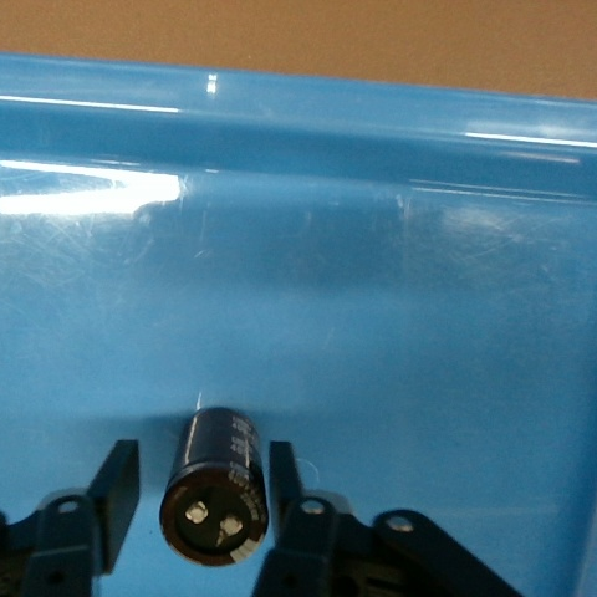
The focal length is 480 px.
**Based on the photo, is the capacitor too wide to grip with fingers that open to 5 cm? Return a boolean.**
false

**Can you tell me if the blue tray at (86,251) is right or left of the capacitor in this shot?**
left

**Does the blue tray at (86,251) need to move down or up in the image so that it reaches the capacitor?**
down

